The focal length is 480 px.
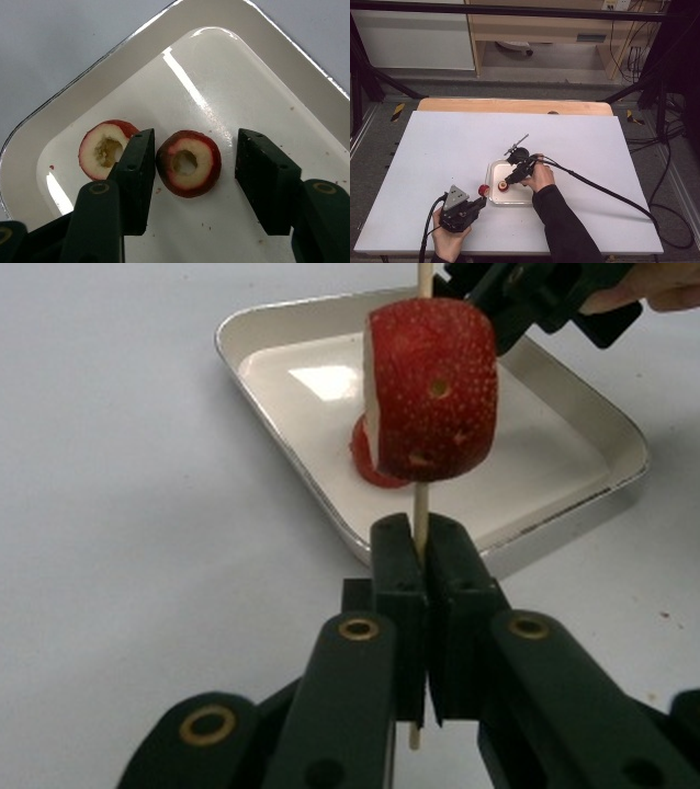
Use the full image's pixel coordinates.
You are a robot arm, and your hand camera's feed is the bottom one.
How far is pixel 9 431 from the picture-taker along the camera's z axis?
0.171 metres

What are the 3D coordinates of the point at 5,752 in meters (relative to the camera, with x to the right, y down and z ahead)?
(-0.080, 0.052, 0.111)

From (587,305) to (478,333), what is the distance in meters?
0.147

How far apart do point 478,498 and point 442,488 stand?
14 mm

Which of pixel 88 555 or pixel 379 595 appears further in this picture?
pixel 88 555

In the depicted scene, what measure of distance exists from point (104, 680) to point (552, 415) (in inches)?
8.43

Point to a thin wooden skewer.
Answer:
(421, 504)

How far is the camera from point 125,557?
0.147m

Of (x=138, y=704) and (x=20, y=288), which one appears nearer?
(x=138, y=704)

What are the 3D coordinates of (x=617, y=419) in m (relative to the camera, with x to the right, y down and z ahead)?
(0.121, -0.048, 0.210)

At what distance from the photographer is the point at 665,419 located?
0.250 meters

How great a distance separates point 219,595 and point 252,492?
0.140ft

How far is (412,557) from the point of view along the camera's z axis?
82mm

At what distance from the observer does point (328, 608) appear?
5.80 inches

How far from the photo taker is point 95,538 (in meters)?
0.150

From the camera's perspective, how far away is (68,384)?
0.623 ft

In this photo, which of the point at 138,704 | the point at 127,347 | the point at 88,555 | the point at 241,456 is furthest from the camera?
the point at 127,347

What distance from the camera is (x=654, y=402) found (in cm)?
26.0
